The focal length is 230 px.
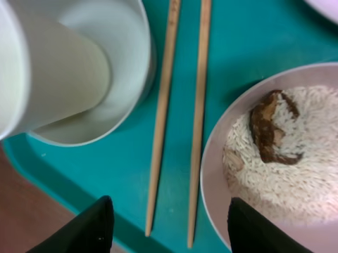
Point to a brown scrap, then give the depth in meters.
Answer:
(270, 130), 0.128 meters

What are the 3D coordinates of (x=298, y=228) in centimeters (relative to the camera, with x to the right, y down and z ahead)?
(8.2, 6.5, 14.3)

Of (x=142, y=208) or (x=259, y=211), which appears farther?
(x=142, y=208)

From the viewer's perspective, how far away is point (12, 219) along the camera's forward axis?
239 millimetres

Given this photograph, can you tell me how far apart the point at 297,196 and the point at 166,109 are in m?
0.10

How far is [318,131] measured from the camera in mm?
129

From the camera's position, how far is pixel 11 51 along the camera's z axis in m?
0.10

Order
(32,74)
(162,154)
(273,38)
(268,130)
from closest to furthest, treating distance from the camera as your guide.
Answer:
(32,74)
(268,130)
(273,38)
(162,154)

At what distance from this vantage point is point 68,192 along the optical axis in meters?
0.20

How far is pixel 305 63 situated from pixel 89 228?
0.503 feet

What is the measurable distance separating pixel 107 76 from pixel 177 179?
0.317 ft

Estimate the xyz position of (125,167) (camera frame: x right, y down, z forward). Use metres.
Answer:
(-0.036, 0.034, 0.190)

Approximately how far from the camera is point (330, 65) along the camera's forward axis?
10.7 centimetres

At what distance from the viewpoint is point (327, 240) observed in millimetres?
133

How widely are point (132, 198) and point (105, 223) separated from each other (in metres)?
0.11

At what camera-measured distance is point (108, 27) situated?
172 mm

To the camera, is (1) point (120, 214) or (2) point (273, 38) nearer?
(2) point (273, 38)

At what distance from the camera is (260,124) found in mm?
127
